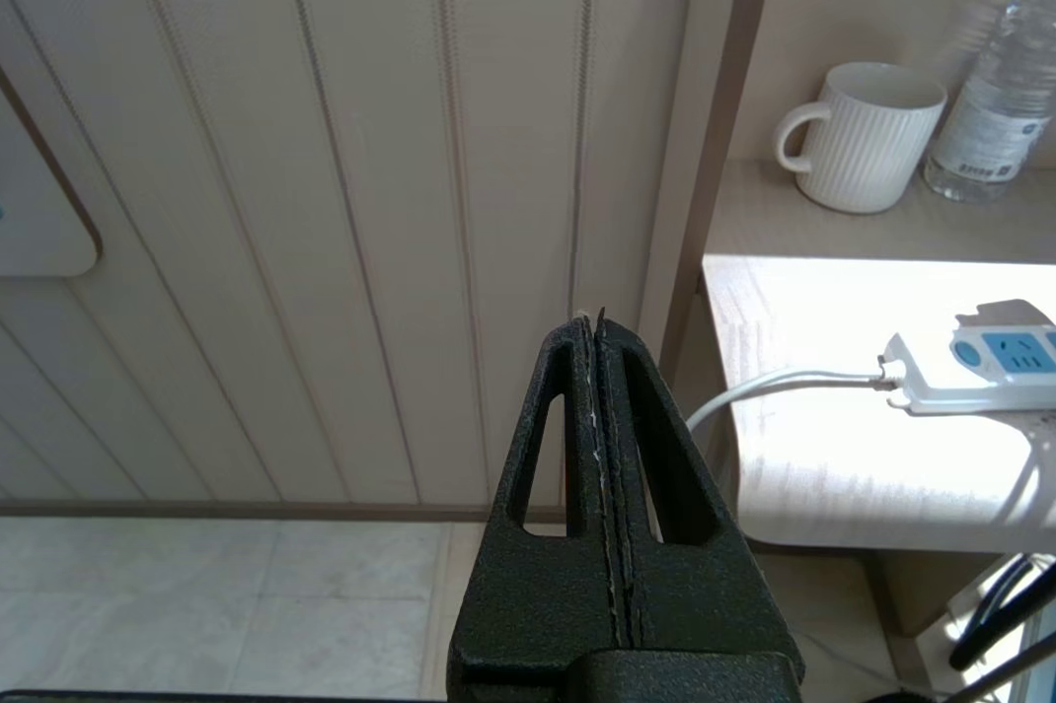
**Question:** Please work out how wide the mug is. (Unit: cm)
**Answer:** I'd say 10.2 cm.

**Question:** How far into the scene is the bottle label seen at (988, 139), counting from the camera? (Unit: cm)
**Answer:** It's about 50.7 cm away.

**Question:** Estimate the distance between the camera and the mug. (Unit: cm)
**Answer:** Around 47.4 cm.

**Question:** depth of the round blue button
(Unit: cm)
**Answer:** Close to 39.3 cm.

